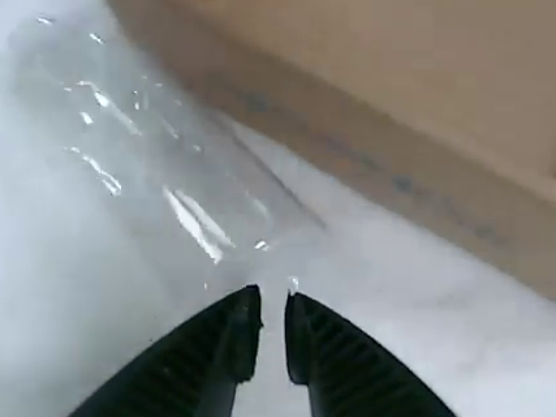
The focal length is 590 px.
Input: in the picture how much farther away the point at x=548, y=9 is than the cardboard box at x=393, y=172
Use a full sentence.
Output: The distance from the camera to the point at x=548, y=9 exceeds that to the cardboard box at x=393, y=172 by 39 millimeters.
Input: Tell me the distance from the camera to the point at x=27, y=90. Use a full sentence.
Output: The point at x=27, y=90 has a depth from the camera of 186 millimeters.
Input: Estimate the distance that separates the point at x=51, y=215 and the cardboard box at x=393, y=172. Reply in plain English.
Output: Straight-line distance, the point at x=51, y=215 to the cardboard box at x=393, y=172: 99 millimeters.
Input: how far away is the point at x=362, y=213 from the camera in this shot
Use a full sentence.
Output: Seen from the camera, the point at x=362, y=213 lies at a depth of 161 millimeters.
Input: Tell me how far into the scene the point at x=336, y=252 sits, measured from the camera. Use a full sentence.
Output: The camera sees the point at x=336, y=252 at a depth of 158 millimeters.
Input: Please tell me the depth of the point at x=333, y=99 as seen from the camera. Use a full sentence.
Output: From where the picture was taken, the point at x=333, y=99 is about 125 millimeters away.
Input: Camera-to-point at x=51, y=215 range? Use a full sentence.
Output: Looking through the camera, the point at x=51, y=215 is about 172 millimeters away.
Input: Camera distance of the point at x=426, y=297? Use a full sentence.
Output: By my estimate, the point at x=426, y=297 is 152 millimeters from the camera.
